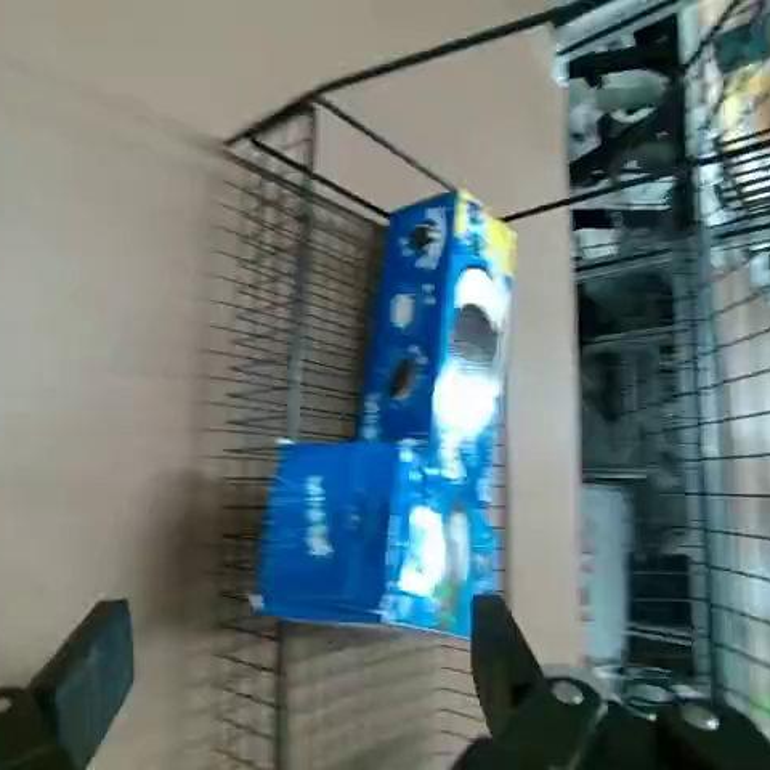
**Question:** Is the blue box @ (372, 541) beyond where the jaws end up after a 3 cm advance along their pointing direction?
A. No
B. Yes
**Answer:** B

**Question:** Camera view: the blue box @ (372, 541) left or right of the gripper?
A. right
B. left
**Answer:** A

